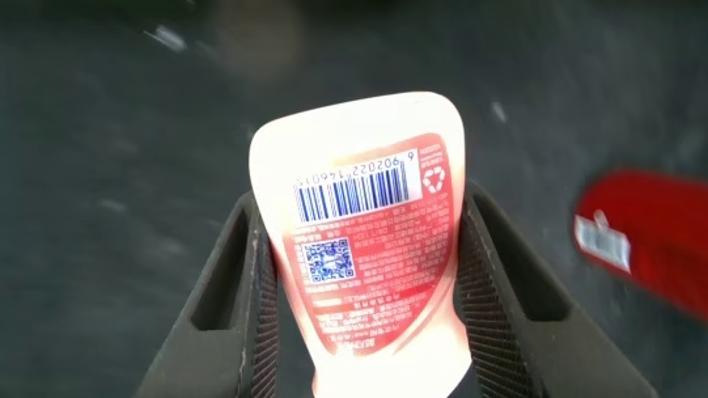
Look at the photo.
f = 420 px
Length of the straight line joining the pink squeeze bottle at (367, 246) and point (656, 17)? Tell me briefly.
Best guess: 23.4 centimetres.
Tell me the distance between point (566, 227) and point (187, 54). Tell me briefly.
Roughly 22.2 centimetres.
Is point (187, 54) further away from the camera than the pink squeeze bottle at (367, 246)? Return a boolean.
true
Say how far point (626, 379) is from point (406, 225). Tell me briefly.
About 5.0 centimetres apart.
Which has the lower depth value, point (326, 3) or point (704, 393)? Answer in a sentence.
It's point (326, 3).
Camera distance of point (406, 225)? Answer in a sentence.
Its depth is about 10.1 centimetres.
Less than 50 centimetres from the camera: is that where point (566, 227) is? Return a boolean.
true
